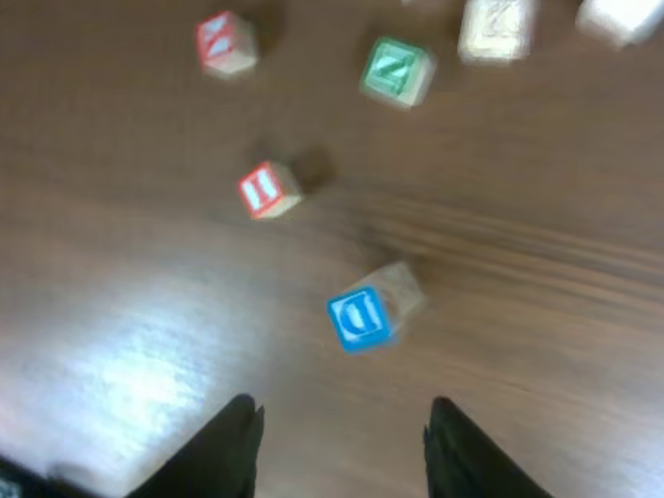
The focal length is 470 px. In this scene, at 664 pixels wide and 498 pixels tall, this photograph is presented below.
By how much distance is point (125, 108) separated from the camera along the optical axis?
1.391 feet

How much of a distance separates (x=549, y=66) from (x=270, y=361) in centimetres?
29.3

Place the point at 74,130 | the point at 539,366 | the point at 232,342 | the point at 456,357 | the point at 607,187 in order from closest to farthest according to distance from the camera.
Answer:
the point at 607,187
the point at 539,366
the point at 456,357
the point at 232,342
the point at 74,130

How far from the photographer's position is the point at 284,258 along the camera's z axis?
0.373 meters

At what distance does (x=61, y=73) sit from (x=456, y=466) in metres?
0.512

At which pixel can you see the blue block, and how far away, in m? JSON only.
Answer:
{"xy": [358, 318], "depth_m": 0.246}

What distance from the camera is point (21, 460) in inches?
20.31

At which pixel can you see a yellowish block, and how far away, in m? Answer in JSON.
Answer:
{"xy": [398, 287], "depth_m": 0.323}

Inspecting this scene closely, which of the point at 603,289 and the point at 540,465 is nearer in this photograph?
the point at 603,289

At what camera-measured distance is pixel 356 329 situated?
0.811 feet

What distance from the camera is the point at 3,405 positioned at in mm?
520

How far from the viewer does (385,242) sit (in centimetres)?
34.1

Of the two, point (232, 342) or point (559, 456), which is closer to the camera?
point (559, 456)

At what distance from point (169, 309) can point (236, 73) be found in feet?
0.689

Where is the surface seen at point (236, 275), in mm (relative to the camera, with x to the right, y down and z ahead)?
(-78, 22, 391)

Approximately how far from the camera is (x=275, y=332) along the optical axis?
38.1 centimetres

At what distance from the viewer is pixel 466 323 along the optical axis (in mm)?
323

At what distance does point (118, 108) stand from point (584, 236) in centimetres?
39.5

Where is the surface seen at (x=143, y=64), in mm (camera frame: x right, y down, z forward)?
(-165, -161, 414)
